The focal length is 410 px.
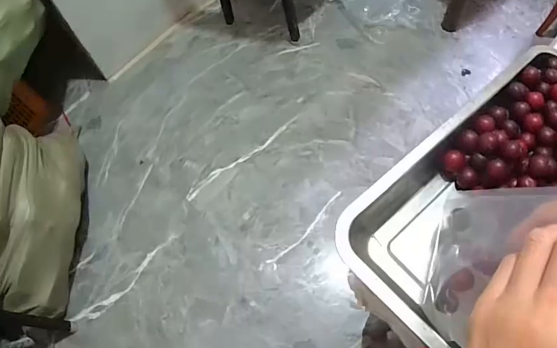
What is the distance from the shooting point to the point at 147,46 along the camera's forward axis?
173.7cm

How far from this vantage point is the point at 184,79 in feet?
5.315

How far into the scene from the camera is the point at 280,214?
133.7 cm

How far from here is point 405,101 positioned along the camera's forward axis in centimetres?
146.6

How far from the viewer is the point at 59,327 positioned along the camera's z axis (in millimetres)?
1253

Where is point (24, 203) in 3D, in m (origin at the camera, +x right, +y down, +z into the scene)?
(-0.815, 0.058, 1.107)

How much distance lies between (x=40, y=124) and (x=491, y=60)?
1.947 metres

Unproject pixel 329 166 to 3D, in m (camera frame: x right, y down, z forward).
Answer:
(0.174, -0.025, 1.390)

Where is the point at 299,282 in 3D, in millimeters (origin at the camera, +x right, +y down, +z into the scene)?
(60, 333, 1230)

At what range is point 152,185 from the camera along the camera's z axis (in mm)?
1447

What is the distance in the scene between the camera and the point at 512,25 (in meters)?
1.591

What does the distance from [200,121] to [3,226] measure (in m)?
0.811

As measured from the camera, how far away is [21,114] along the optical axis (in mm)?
1485

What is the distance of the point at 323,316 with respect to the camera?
1.177 metres

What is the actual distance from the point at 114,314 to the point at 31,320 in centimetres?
33.0
